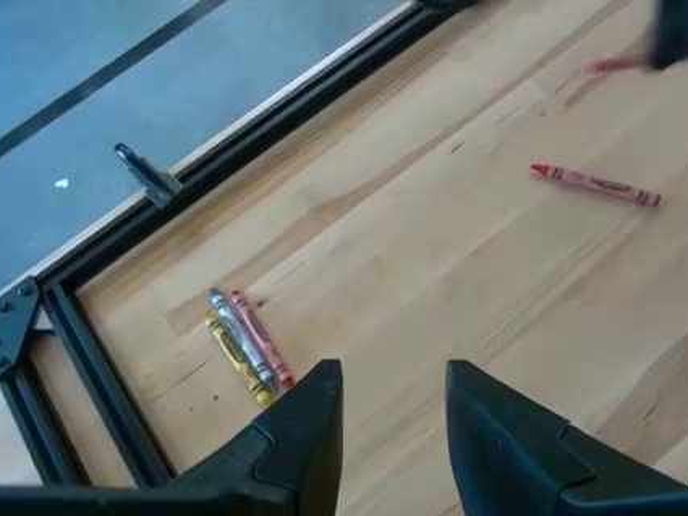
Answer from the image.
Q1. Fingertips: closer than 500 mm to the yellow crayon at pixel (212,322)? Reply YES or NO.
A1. YES.

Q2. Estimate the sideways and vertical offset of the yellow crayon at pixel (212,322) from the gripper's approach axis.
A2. Left by 115 mm; down by 98 mm.

